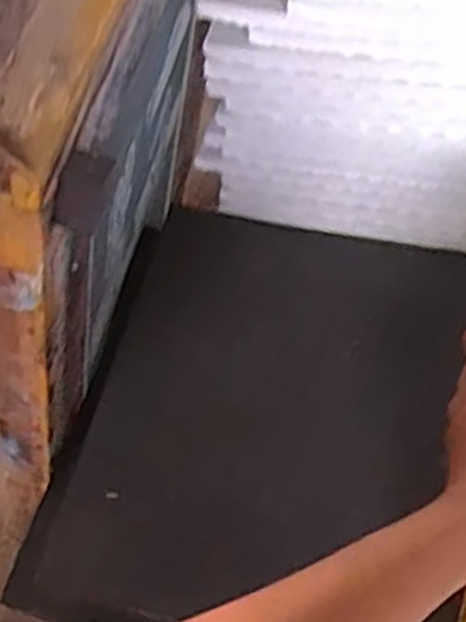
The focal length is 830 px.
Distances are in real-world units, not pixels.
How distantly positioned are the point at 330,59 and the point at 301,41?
2.0 centimetres

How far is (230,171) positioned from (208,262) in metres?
0.065

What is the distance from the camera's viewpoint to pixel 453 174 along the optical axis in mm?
542

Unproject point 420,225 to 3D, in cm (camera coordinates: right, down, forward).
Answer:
(13.0, -5.9, 58.4)

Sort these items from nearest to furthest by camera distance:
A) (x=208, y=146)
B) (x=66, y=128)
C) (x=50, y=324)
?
(x=66, y=128) → (x=50, y=324) → (x=208, y=146)

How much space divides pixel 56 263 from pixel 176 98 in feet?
0.892

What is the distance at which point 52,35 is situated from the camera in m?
0.326

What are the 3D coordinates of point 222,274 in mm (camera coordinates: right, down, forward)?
(-7, -24, 583)

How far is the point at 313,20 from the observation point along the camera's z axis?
484 mm

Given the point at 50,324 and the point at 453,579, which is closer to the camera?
the point at 453,579

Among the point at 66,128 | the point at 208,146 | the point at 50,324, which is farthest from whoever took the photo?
the point at 208,146

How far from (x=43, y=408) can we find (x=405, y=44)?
11.23 inches

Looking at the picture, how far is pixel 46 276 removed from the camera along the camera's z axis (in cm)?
34.5

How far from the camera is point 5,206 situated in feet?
1.002

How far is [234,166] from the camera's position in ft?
1.912

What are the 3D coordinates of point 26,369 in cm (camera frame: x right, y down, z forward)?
(-10.0, 2.9, 39.9)

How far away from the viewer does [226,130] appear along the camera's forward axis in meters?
0.559

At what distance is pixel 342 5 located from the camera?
0.470 metres

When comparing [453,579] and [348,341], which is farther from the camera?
[348,341]

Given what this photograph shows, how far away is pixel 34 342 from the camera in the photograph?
1.245ft

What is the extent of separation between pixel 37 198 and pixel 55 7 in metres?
0.086

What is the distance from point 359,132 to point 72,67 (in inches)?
10.24
